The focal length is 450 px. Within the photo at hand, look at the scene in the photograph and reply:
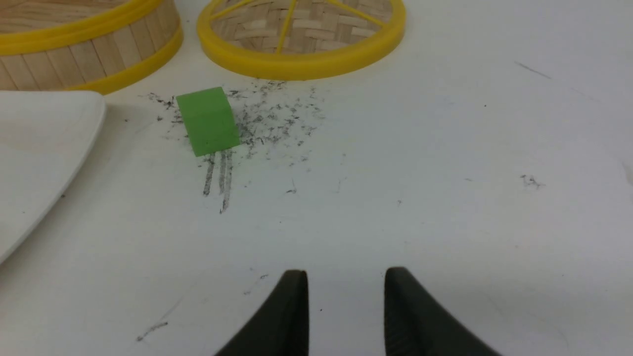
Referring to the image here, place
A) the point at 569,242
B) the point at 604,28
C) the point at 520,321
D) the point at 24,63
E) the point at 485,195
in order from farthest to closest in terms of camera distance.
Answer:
the point at 604,28
the point at 24,63
the point at 485,195
the point at 569,242
the point at 520,321

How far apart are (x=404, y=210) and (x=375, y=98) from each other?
0.440 ft

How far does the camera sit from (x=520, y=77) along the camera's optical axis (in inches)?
15.70

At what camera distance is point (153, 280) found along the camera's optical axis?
260mm

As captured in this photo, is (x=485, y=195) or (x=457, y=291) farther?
(x=485, y=195)

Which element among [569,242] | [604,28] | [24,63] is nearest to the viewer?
[569,242]

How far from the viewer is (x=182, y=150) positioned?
1.135ft

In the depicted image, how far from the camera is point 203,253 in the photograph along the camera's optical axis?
272mm

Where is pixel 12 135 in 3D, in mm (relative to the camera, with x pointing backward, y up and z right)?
(-360, 41, -251)

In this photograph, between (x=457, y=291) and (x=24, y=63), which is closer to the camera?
(x=457, y=291)

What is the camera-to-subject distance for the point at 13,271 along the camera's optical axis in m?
0.269

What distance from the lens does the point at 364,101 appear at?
0.384m

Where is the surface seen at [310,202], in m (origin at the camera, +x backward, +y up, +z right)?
(-0.299, -0.011, -0.011)

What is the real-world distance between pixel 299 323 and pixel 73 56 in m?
0.377

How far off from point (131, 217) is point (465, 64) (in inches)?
12.50

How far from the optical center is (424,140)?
1.119 ft

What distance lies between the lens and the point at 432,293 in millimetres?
244

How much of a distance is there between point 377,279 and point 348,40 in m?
0.256

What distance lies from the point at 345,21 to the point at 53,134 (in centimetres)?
27.7

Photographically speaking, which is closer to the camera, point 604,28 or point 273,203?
point 273,203

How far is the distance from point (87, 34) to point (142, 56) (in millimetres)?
53

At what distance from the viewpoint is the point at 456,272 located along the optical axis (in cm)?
25.4

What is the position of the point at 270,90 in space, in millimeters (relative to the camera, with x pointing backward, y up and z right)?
(-404, 86, -50)
